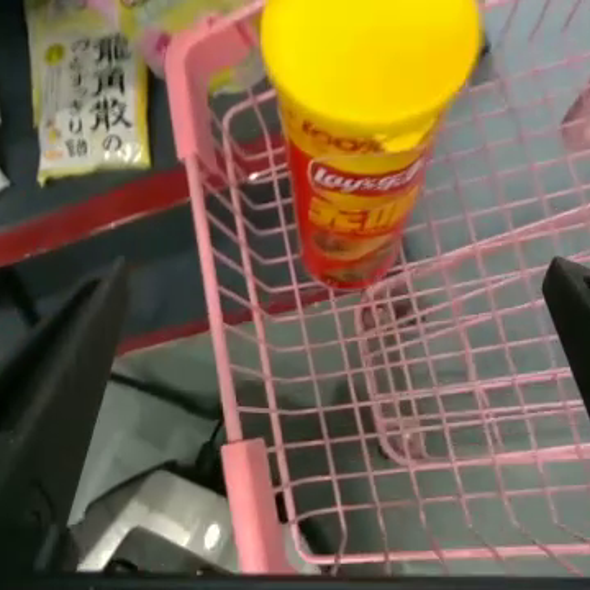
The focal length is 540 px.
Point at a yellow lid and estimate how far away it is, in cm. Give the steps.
Location: (369, 58)
Edge pixels: (267, 66), (472, 66)
Apparent size = 472 - 267 = 205 px
Actual size: about 6.3 cm
Distance = focal length * actual size / apparent size = 540 * 6.3 / 205 = 16.6 cm
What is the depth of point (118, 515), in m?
0.823
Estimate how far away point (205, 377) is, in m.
1.050
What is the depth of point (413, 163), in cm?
20.4
